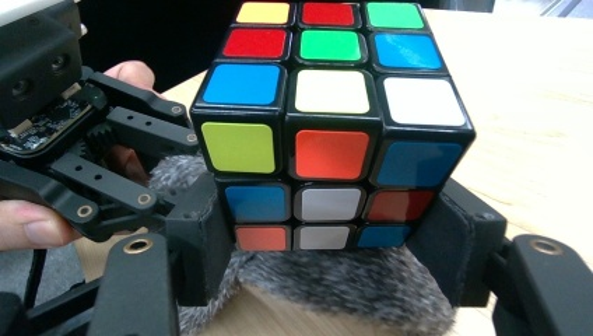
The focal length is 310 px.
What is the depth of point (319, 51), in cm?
7.6
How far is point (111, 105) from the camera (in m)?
0.17
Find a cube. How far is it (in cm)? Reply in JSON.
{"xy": [329, 132], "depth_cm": 6.5}
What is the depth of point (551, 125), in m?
0.26
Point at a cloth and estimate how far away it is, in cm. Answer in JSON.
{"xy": [336, 279], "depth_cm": 15.1}
